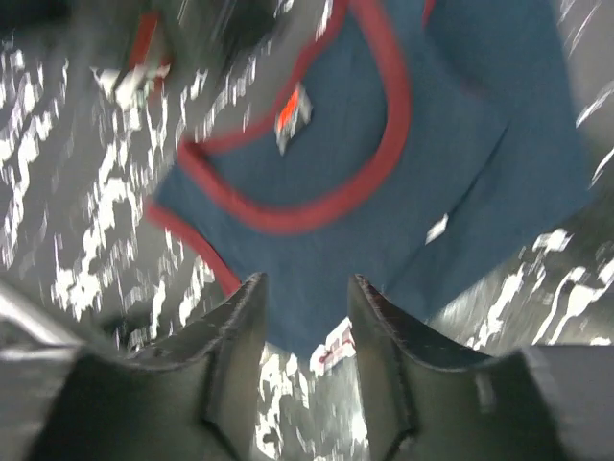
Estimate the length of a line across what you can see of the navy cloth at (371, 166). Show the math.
True size ~ 33.9 cm
Opposite edges: (231, 271), (556, 31)
Size in pixels = sqrt((556 - 231)**2 + (271 - 31)**2) = 404 px
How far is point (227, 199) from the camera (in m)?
0.363
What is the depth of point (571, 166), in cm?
28.7
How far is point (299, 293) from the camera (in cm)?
33.7
